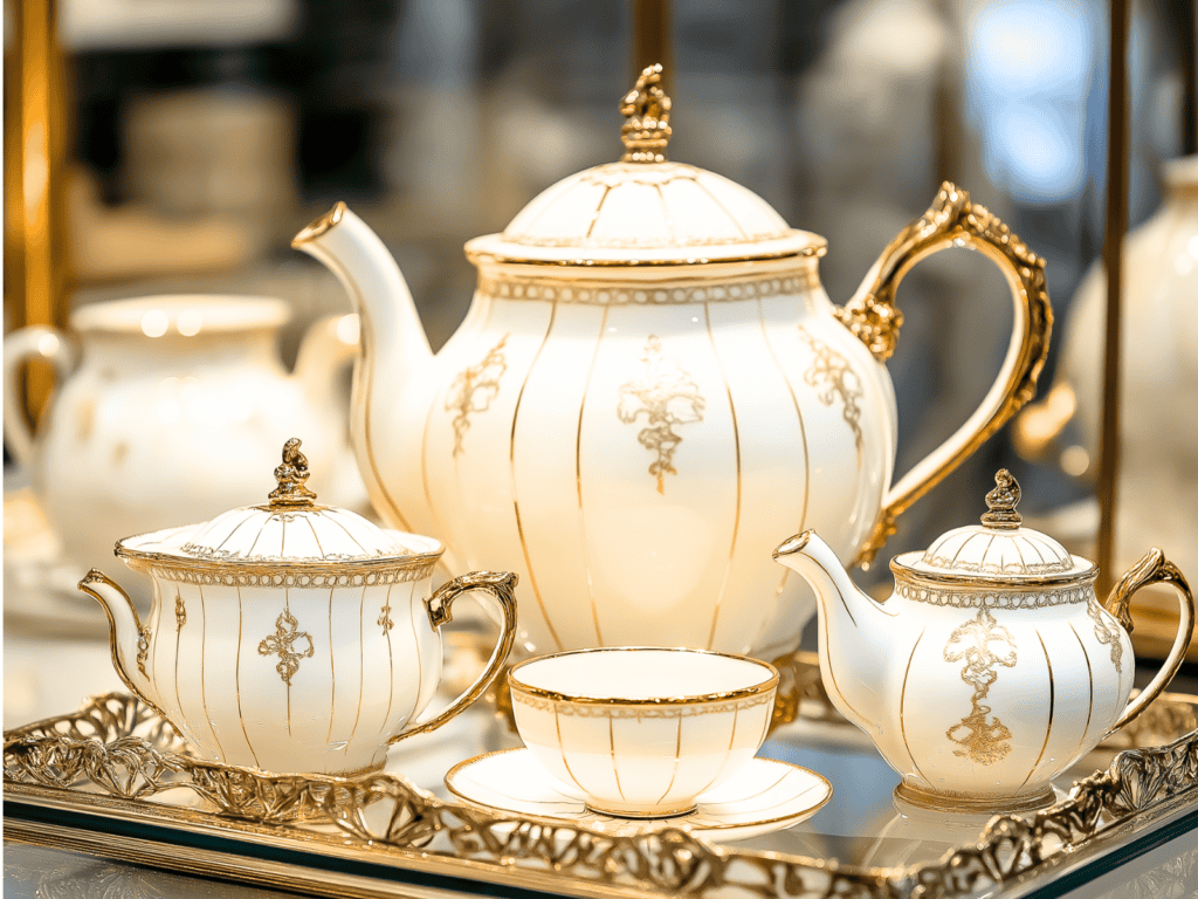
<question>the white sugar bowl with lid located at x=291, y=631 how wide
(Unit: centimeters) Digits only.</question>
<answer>15.2</answer>
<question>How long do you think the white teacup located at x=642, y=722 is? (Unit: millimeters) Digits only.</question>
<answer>85</answer>
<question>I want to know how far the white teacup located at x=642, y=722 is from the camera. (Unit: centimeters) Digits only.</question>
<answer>94.5</answer>
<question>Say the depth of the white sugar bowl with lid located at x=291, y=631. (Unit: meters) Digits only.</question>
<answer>0.986</answer>
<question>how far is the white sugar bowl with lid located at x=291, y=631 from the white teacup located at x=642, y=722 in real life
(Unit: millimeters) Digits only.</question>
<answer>130</answer>
